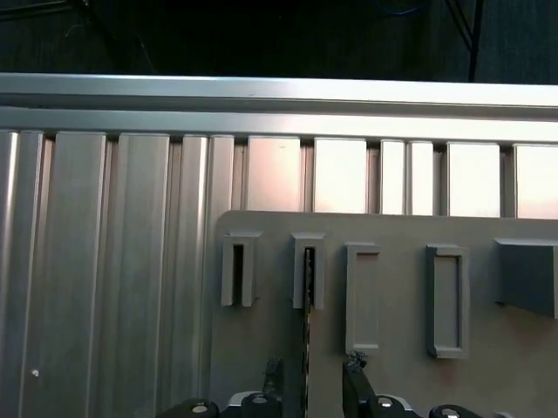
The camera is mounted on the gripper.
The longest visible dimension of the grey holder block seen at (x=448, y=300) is 0.060 m.
